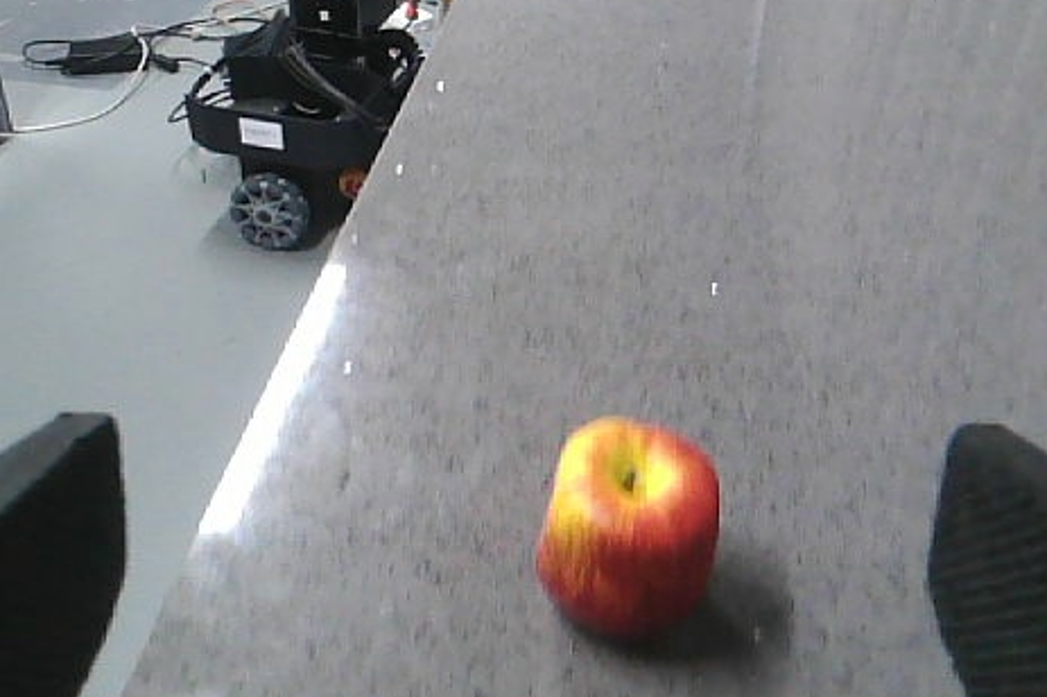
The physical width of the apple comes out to 6.0 cm.
